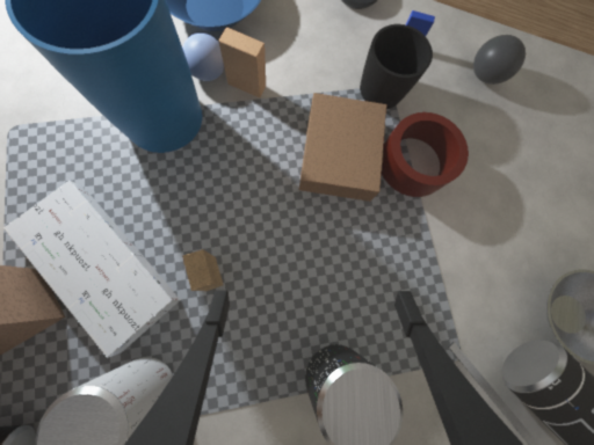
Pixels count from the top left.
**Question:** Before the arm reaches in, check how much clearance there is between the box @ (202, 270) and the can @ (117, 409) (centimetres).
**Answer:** 8.9 cm.

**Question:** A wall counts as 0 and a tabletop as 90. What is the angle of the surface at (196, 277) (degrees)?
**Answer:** 90°.

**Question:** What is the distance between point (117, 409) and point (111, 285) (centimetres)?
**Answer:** 14.3 cm.

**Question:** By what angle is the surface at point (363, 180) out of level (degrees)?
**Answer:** 0°.

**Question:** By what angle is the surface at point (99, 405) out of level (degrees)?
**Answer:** 1°.

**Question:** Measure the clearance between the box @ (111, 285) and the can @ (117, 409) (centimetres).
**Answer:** 1.6 cm.

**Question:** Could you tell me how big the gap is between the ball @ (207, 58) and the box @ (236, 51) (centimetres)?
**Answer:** 0.5 cm.

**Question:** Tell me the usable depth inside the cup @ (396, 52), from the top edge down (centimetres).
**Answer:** 7.0 cm.

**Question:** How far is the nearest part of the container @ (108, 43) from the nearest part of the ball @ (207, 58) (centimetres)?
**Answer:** 1.1 cm.

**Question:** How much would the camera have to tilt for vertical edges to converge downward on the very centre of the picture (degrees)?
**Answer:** 14°.

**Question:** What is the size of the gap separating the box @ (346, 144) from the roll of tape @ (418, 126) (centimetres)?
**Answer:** 0.7 cm.

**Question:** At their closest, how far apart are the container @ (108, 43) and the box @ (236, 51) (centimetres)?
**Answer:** 4.5 cm.

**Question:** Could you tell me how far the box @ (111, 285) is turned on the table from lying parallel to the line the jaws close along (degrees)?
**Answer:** 46°.

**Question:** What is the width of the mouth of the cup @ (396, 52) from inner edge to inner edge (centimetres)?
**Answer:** 7.0 cm.

